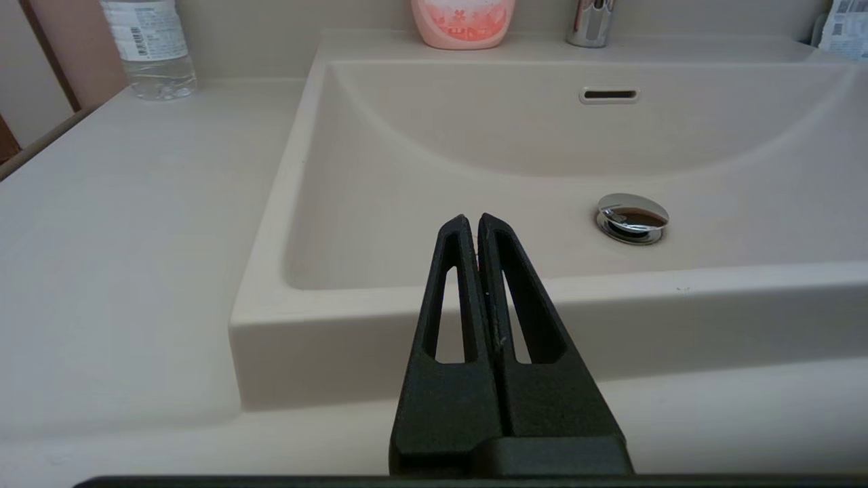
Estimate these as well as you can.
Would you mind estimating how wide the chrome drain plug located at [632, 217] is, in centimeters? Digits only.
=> 6.2
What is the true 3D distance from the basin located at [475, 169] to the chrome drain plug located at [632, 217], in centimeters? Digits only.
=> 16.3
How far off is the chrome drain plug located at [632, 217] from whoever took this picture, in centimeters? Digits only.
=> 41.6
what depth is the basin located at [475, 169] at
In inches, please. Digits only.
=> 18.5
